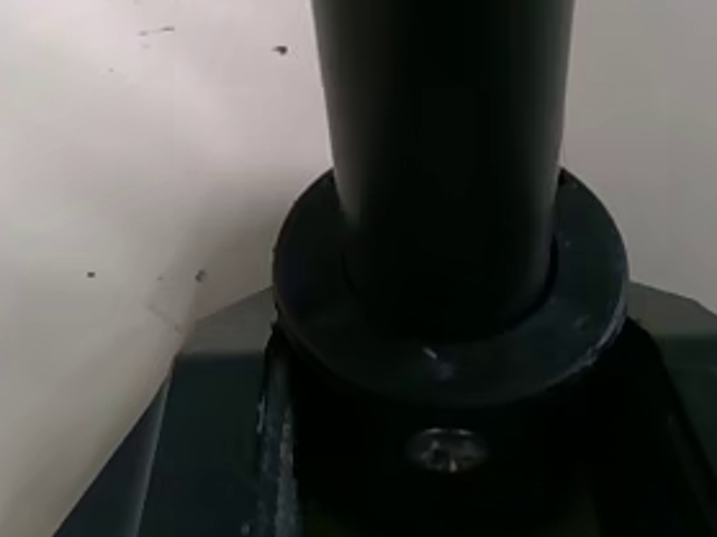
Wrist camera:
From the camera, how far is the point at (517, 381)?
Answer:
7.3 cm.
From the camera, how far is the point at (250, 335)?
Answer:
7.9 cm.
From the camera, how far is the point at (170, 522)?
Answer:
6.4 cm.
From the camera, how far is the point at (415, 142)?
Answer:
6.5 cm.
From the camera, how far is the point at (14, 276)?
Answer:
10.7 cm.
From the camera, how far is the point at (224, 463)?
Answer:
6.7 cm.
